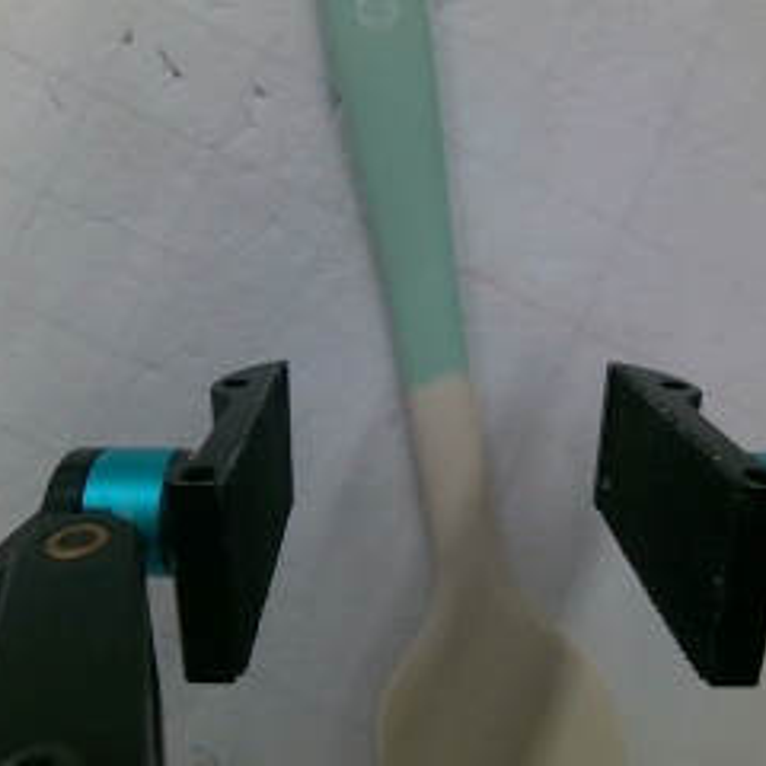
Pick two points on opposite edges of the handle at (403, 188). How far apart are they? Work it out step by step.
True span ≈ 1.4 cm
Endpoints: (364, 195), (443, 182)
Apparent span = √((443 - 364)² + (195 - 182)²) = 80 px
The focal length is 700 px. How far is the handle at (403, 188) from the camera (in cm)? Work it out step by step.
Depth = focal length · true span / apparent span = 700 · 1.4 / 80 = 12.2 cm
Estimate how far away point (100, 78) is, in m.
0.122
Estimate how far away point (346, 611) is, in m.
0.121
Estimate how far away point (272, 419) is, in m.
0.091
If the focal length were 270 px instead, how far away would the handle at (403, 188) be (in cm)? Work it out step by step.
Depth = focal length · true span / apparent span = 270 · 1.4 / 80 = 4.7 cm
